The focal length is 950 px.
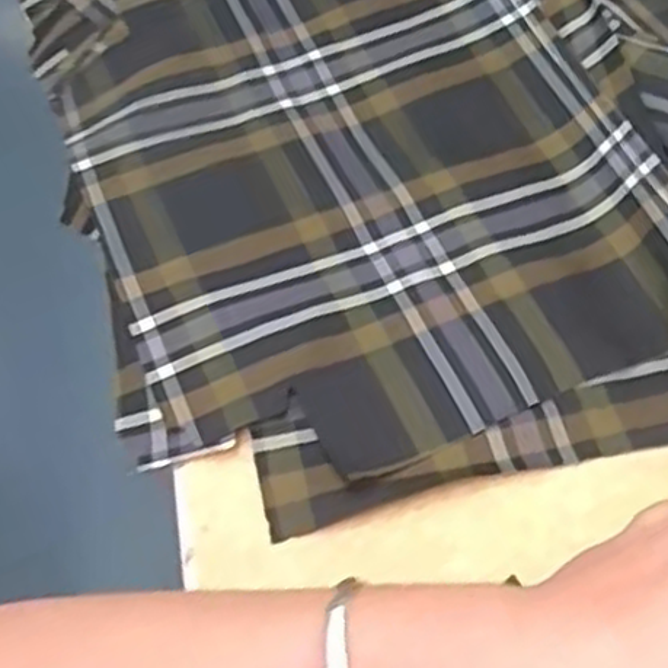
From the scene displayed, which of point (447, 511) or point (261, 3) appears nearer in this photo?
point (447, 511)

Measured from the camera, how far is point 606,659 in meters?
0.279

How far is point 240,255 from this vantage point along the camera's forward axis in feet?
1.558

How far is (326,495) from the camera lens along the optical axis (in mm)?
409

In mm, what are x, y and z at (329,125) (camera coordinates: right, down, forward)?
(-3, -116, 522)

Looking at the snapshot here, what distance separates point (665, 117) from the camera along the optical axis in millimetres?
471

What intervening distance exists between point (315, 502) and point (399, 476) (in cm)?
3.7

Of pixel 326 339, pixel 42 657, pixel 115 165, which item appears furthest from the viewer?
pixel 115 165

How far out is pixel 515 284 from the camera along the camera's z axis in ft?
1.526

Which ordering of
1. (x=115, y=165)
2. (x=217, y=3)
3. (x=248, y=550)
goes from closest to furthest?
(x=248, y=550), (x=115, y=165), (x=217, y=3)

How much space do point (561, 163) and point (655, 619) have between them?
280mm

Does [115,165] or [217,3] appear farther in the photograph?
[217,3]

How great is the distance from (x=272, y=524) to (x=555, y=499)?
0.118 m

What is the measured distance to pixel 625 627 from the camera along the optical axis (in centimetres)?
28.4

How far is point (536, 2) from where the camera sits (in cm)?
53.5

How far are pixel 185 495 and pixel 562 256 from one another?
8.41 inches

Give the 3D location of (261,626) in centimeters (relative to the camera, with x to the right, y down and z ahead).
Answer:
(-2.1, 8.8, 30.9)

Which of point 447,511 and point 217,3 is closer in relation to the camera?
point 447,511

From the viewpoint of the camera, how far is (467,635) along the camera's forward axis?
29.2 cm

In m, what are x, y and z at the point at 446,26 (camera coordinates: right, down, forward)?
(0.066, -0.183, 0.548)

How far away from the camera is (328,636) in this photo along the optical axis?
30.4 centimetres

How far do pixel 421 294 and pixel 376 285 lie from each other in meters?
0.023

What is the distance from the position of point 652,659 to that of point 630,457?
0.152m
